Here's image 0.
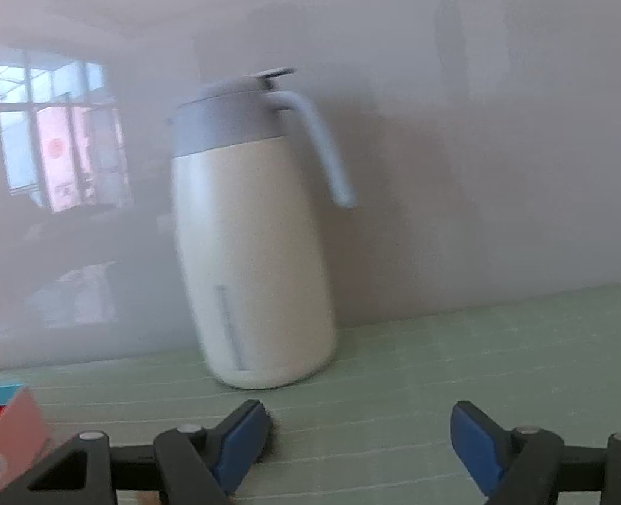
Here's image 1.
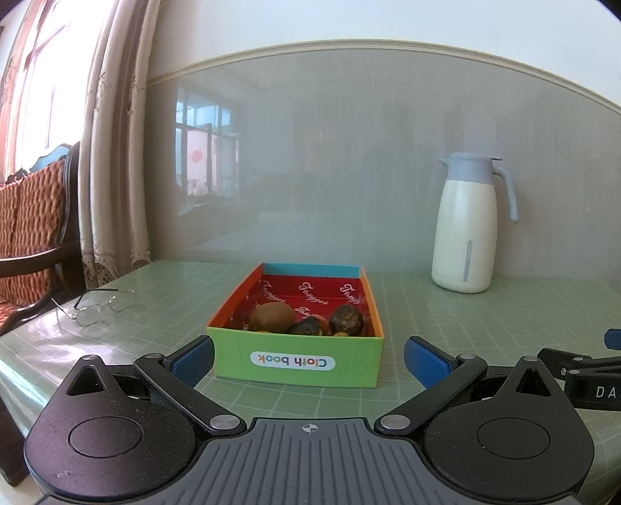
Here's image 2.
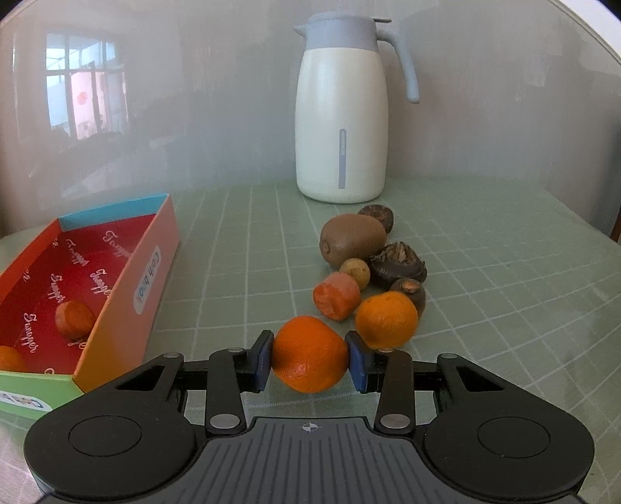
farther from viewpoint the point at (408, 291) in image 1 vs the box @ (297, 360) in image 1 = the point at (408, 291) in image 1
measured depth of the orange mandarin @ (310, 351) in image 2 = 12.2 centimeters
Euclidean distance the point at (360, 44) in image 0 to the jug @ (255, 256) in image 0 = 24.6 centimeters
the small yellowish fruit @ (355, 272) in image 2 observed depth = 21.2 centimeters
